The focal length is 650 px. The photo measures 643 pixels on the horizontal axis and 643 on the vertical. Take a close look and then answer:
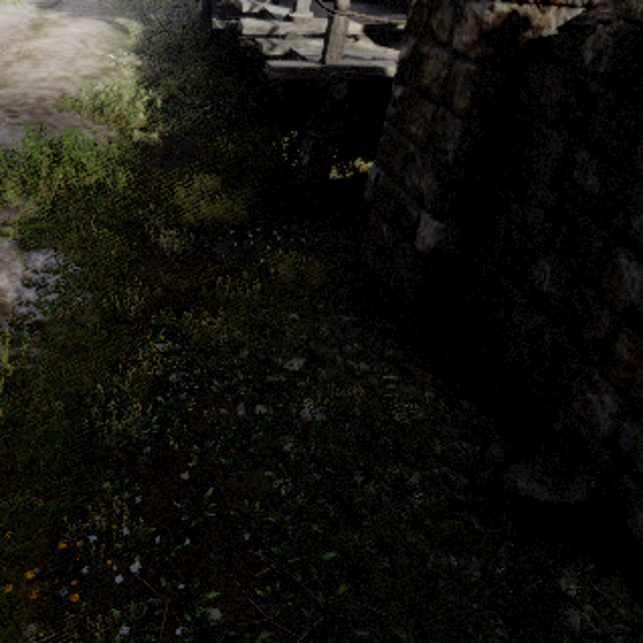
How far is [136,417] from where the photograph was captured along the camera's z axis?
4.80 m

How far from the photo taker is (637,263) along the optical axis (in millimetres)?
4027

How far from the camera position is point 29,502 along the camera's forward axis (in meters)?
4.17

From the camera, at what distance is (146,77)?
12287 mm

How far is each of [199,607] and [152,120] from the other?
836 centimetres

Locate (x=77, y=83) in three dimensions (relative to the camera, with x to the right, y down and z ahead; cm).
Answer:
(-448, -434, 1100)

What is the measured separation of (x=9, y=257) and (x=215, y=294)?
6.70 feet

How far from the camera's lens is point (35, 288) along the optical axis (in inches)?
230

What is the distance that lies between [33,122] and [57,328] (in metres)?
5.24

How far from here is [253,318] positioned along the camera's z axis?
6106 mm

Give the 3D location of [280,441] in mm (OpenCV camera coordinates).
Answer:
(-316, 815, 4845)

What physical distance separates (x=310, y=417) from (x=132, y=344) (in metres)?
1.70

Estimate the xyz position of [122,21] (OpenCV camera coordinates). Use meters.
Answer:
(-5.52, -8.27, 16.36)

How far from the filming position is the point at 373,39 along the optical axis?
895 cm

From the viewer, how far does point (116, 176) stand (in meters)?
7.93

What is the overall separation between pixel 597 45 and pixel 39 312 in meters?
4.83

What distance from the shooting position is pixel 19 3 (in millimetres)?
16519
